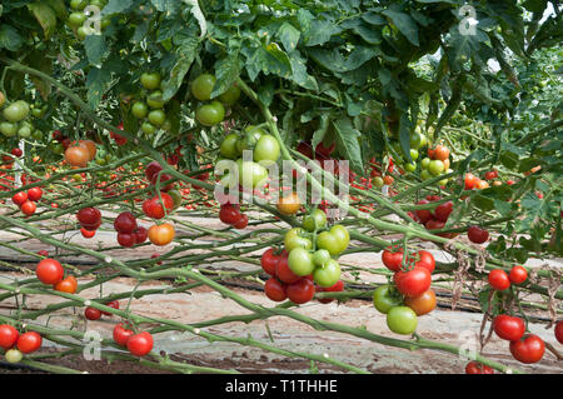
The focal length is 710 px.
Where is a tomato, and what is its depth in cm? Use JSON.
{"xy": [413, 282], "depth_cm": 132.4}
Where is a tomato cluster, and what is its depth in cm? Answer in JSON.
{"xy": [405, 289], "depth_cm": 133.7}
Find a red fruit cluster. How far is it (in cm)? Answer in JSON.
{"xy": [129, 230], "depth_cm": 203.6}
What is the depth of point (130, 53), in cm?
148.3
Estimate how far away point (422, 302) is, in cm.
137.7
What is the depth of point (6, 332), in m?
1.824
